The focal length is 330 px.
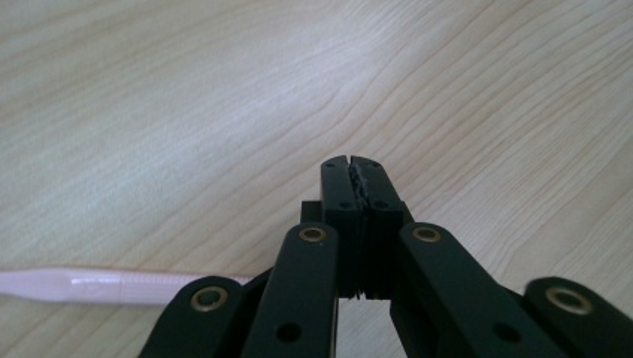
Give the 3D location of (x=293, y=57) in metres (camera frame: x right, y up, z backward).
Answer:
(-0.011, 0.055, -0.147)

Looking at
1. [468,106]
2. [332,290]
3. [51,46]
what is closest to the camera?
[332,290]

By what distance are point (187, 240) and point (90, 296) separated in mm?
40

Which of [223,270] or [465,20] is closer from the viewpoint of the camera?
[223,270]

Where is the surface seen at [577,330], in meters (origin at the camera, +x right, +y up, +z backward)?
(0.041, -0.024, -0.051)

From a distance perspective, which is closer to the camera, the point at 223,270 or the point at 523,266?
the point at 223,270

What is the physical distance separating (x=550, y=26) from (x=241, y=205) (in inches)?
7.71

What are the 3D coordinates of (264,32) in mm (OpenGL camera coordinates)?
(-23, 66, -145)

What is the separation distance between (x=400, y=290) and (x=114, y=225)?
4.40 inches

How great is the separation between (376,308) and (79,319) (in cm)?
12.1

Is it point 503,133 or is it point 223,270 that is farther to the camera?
point 503,133

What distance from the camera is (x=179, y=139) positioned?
13.4 cm

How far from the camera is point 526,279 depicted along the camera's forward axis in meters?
0.17

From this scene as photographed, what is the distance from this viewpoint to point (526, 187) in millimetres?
171

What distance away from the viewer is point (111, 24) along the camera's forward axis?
0.431 feet

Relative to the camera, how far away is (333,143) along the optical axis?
14.9 centimetres

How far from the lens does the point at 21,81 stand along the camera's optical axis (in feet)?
0.40

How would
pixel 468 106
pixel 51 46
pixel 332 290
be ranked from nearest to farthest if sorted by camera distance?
1. pixel 332 290
2. pixel 51 46
3. pixel 468 106

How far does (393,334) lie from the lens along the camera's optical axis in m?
0.15

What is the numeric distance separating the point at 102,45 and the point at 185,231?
0.272 feet

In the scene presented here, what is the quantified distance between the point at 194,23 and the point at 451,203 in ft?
0.47

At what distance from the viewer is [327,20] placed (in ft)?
0.50

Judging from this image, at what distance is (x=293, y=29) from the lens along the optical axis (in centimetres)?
14.8
